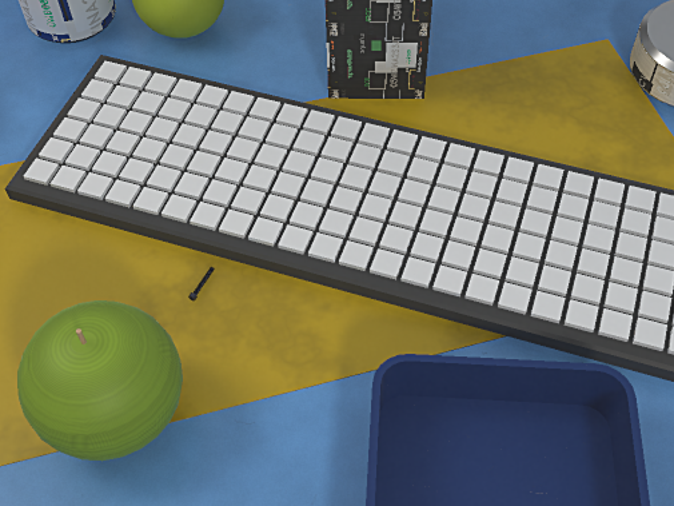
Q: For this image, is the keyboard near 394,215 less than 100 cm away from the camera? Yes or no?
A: yes
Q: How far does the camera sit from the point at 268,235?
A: about 54.3 cm
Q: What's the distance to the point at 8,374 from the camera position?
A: about 50.9 cm
